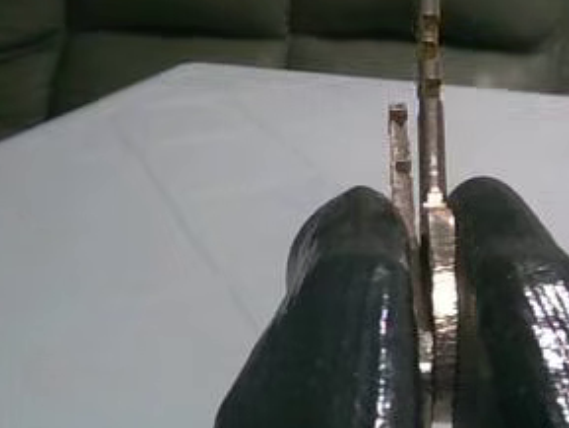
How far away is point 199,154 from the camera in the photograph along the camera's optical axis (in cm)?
57.8

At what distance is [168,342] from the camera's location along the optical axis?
1.123ft

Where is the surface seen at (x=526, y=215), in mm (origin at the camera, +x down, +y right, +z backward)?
(0, 27, -86)

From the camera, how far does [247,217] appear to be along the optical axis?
0.469m

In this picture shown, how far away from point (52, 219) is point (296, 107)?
1.091ft

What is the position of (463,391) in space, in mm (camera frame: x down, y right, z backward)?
(17, 17, -76)

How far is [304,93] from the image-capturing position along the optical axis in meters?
0.805

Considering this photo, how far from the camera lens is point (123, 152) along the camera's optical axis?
0.580 meters

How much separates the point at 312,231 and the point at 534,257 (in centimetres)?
2.6

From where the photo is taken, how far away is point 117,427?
289mm

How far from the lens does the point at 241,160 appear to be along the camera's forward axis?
0.569 meters

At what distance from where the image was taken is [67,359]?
0.330 m

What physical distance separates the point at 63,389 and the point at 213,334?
2.61 inches

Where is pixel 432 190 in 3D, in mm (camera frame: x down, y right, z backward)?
(-3, 18, -96)

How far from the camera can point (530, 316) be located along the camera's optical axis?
68 mm

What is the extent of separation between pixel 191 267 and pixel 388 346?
0.349 metres
